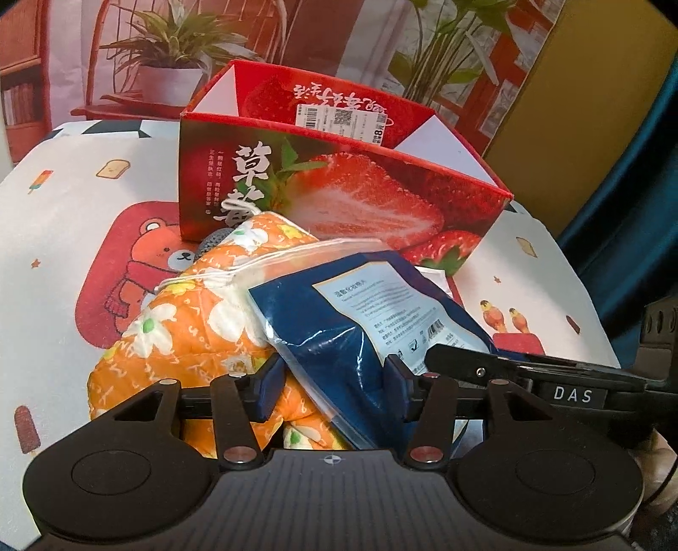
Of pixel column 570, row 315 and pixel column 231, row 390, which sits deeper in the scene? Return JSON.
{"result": "pixel column 570, row 315"}
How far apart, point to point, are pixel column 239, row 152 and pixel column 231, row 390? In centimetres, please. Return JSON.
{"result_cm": 18.2}
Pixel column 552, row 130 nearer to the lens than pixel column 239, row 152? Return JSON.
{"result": false}
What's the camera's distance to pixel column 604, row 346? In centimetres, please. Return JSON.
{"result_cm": 38.9}
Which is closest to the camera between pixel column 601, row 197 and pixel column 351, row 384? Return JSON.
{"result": "pixel column 351, row 384"}
